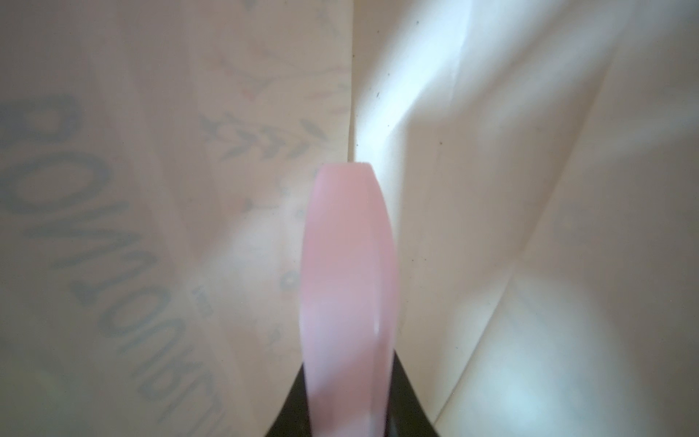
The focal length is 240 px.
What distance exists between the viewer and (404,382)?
0.233ft

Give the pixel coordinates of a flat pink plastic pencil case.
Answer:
[347,271]

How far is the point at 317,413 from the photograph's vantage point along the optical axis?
0.218 ft

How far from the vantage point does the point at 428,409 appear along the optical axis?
0.745 feet

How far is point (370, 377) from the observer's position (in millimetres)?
64
